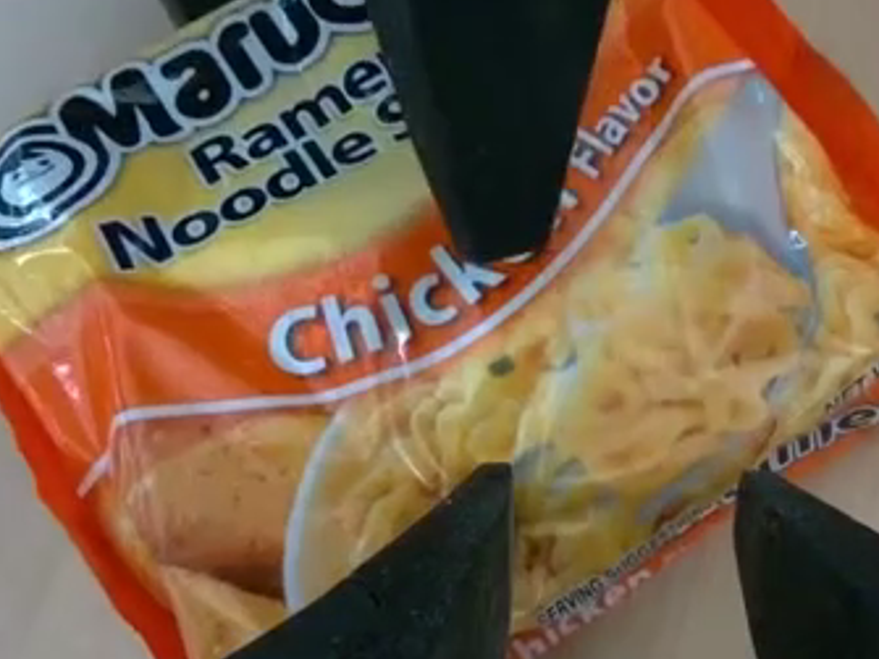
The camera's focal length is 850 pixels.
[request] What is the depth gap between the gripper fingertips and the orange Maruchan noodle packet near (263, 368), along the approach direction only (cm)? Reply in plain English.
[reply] Moving straight along its axis, the tool tip reaches the level of the orange Maruchan noodle packet near (263, 368) after 0.6 cm.
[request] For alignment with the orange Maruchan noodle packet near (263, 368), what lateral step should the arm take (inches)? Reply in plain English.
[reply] The lateral move that lines the hand up with the orange Maruchan noodle packet near (263, 368) is 1.8 in to the left.
